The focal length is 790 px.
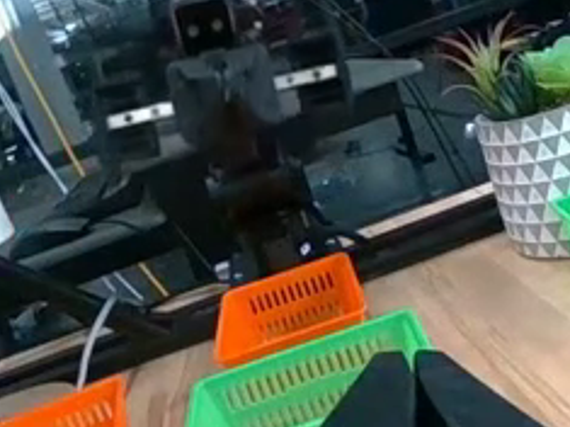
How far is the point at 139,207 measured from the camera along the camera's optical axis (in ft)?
4.151

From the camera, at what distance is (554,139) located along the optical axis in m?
0.620

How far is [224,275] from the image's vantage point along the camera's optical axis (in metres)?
0.912

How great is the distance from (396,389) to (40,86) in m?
3.607

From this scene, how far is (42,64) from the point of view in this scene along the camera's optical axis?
11.392 ft

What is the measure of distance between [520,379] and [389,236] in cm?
34.1

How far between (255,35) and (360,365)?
0.276m

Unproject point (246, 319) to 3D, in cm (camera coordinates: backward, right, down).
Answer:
(-62.3, -2.9, 8.4)

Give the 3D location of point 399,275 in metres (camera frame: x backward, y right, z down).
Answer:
(-0.752, 0.111, 0.060)

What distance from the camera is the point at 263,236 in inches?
30.17

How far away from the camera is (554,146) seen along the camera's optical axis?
622 mm

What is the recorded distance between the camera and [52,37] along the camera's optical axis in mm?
3440

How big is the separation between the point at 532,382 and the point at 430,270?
0.253 m

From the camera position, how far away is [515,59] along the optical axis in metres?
0.659

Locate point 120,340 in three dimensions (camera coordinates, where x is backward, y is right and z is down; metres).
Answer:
(-0.782, -0.160, 0.126)

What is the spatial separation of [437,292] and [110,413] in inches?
11.32

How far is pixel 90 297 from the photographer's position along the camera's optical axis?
779 mm

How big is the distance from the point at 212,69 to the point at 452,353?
0.267 m
